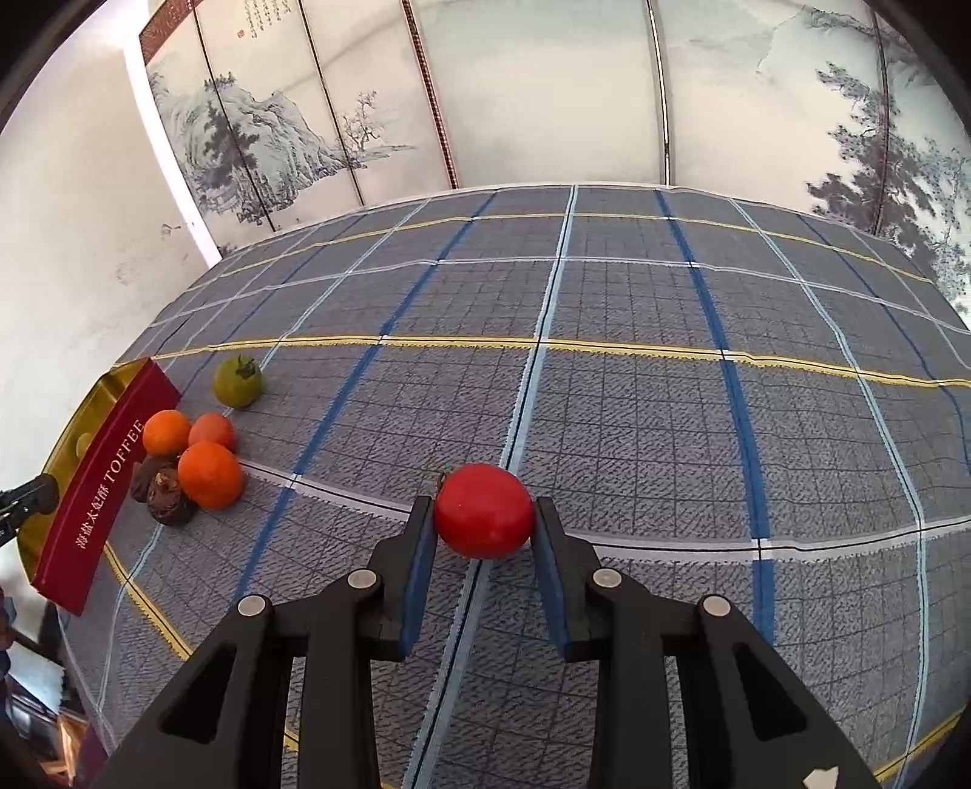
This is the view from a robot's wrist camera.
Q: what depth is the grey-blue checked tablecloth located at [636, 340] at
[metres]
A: ~0.191 m
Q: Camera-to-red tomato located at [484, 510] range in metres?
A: ~0.104 m
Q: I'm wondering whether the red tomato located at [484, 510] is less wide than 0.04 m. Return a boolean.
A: true
